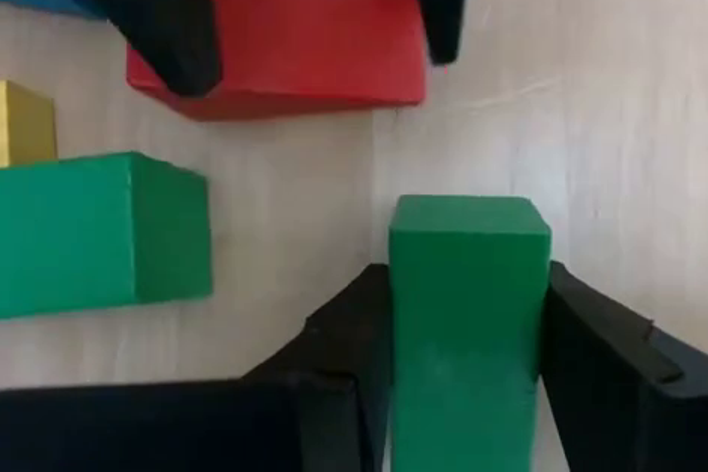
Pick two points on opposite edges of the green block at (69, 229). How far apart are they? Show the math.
True span ~ 2.9 cm
Endpoints: (62, 161), (78, 310)
Span in the image = sqrt((78 - 62)**2 + (310 - 161)**2) = 150 px
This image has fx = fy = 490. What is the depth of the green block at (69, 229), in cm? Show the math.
Distance from the camera = focal length * true span / span in the image = 490 * 2.9 / 150 = 9.5 cm
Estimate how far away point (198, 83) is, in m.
0.078
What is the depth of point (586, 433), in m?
0.078
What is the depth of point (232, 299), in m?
0.117
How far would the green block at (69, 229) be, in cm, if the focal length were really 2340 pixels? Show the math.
Distance from the camera = focal length * true span / span in the image = 2340 * 2.9 / 150 = 45.2 cm
